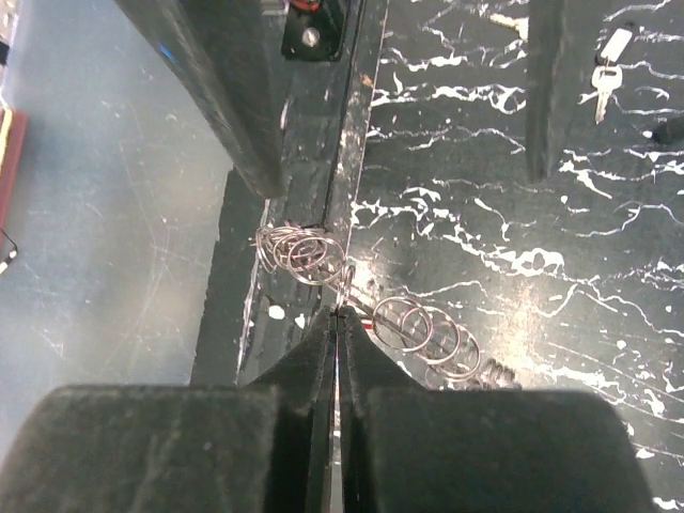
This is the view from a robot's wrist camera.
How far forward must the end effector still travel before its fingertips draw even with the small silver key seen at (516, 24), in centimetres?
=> 36.1 centimetres
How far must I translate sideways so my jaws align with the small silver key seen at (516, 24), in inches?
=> 6.8 inches to the right
